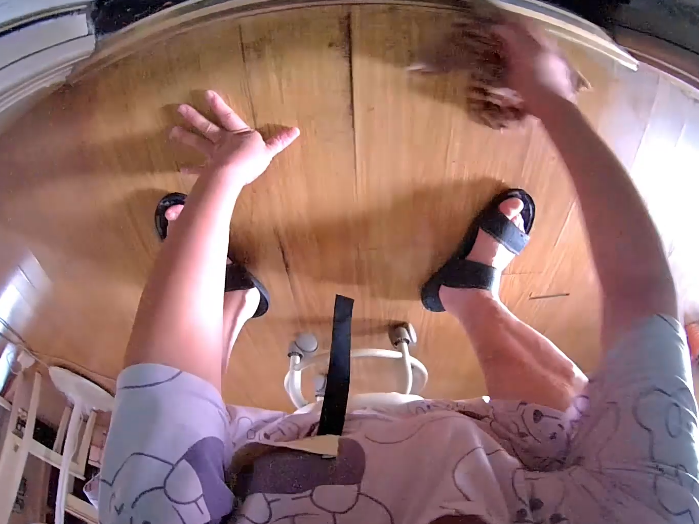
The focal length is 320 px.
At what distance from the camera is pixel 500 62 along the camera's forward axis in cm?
28.3

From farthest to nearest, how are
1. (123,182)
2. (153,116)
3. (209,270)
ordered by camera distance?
(123,182), (153,116), (209,270)

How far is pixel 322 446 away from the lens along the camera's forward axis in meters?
0.23

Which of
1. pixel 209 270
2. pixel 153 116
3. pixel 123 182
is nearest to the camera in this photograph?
pixel 209 270

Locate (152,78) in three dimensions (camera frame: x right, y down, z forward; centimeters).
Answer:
(-26.1, -24.8, 30.7)

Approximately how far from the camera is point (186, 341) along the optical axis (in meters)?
0.22

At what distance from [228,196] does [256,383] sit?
2.663 ft

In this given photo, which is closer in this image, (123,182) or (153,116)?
(153,116)

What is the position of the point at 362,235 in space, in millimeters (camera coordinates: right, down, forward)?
(21, -42, 509)

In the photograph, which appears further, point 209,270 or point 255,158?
point 255,158

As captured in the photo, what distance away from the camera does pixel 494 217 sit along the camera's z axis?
45.2 centimetres

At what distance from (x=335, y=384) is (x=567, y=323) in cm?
69.8

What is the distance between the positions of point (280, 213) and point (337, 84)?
21.0cm

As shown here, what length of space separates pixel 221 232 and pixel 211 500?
9.42 inches

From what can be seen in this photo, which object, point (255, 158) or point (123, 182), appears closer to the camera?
point (255, 158)

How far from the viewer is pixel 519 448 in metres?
0.23

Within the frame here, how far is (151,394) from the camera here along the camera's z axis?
16.9cm

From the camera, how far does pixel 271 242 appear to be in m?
0.51

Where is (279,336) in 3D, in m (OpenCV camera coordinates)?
(-0.163, 0.171, 0.708)

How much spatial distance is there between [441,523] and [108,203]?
0.57m

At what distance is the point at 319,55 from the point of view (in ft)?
1.02

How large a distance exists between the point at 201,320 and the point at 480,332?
1.152 ft

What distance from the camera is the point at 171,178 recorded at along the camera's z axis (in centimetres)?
39.8
